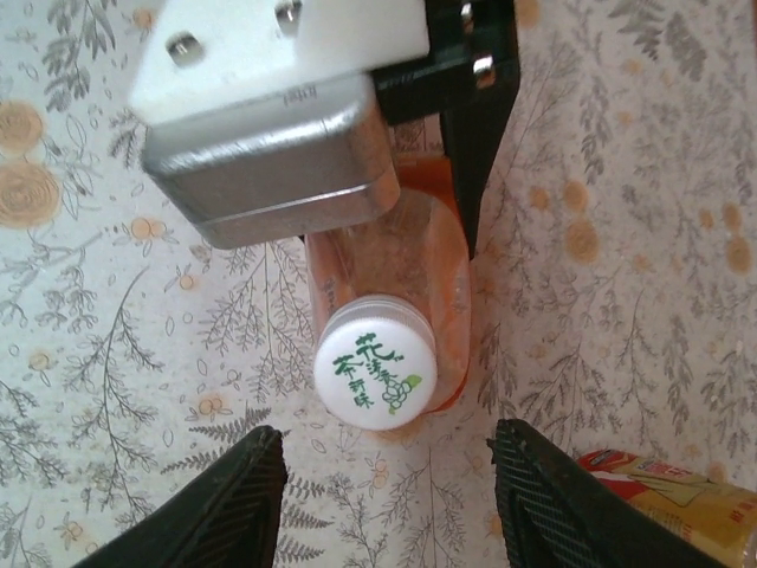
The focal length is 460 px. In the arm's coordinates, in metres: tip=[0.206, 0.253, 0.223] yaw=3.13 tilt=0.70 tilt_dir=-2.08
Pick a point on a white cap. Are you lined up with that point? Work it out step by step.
White cap: at (374, 367)
Spot straight below the gripper: (366, 431)
Offset right in the image ≈ 0.000 m
Offset up in the image ≈ 0.016 m
Image right, in the arm's axes = (cos(yaw), sin(yaw)) = (cos(3.13), sin(3.13)) = (-1.000, 0.012)
Image up, in the arm's axes = (-sin(yaw), cos(yaw)) = (-0.012, -1.000)
Move = offset right × image right + offset up × image up = 0.000 × (-1.000, 0.012) + 0.016 × (-0.012, -1.000) = (0.000, -0.016) m
Goal = tip + move = (0.206, 0.253) + (0.000, -0.016) = (0.206, 0.237) m
Distance to move = √(0.000² + (-0.016)²) = 0.016 m
Lined up (within 0.02 m)? 0.016 < 0.02, so yes
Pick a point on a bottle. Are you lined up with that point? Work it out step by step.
Bottle: at (390, 277)
Spot straight below the gripper: (366, 431)
Offset right in the image ≈ 0.023 m
Offset up in the image ≈ 0.044 m
Image right, in the arm's axes = (cos(yaw), sin(yaw)) = (cos(3.13), sin(3.13)) = (-1.000, 0.012)
Image up, in the arm's axes = (-sin(yaw), cos(yaw)) = (-0.012, -1.000)
Move = offset right × image right + offset up × image up = 0.023 × (-1.000, 0.012) + 0.044 × (-0.012, -1.000) = (-0.024, -0.044) m
Goal = tip + move = (0.206, 0.253) + (-0.024, -0.044) = (0.182, 0.209) m
Distance to move = √((-0.024)² + (-0.044)²) = 0.050 m
Lined up (within 0.02 m)? 0.050 ≥ 0.02, so no
